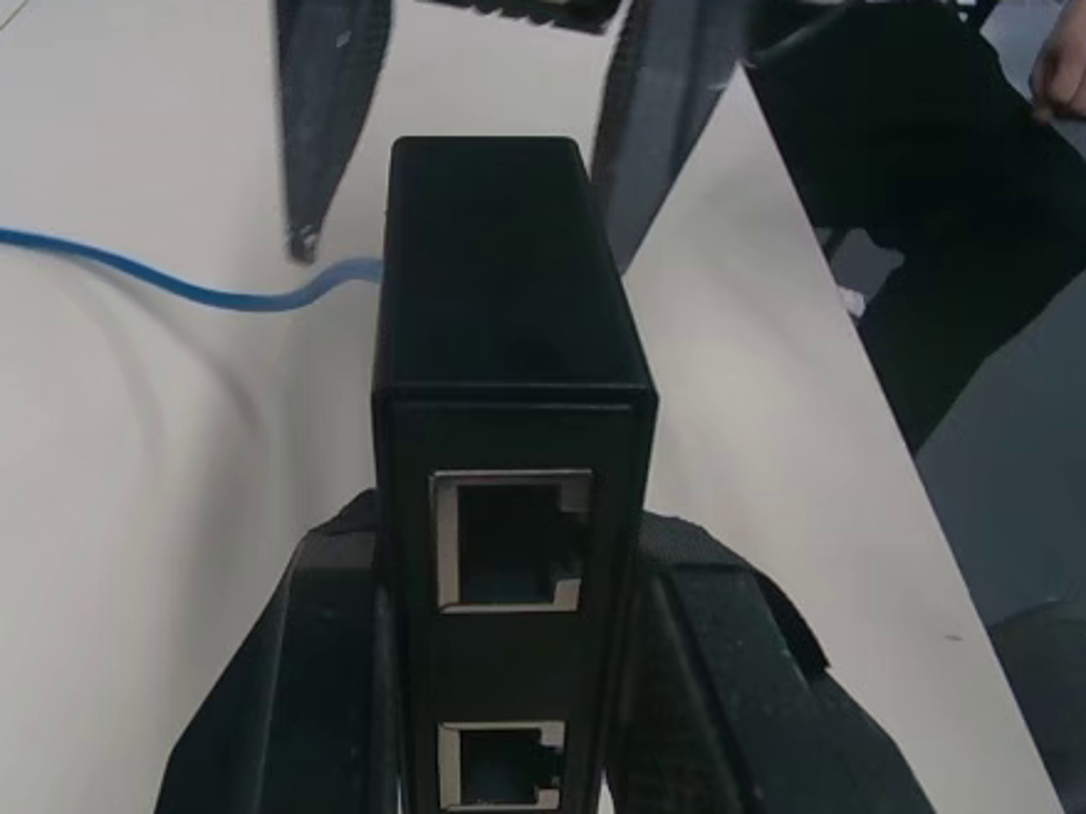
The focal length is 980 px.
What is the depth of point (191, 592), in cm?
24.4
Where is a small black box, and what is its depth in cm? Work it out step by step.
Location: (513, 382)
Endpoints: (379, 493), (641, 493)
Apparent size = 641 - 379 = 262 px
True size ≈ 2.0 cm
Depth = focal length * true size / apparent size = 980 * 2.0 / 262 = 7.5 cm
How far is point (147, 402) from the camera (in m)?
0.293
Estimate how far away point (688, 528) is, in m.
0.083
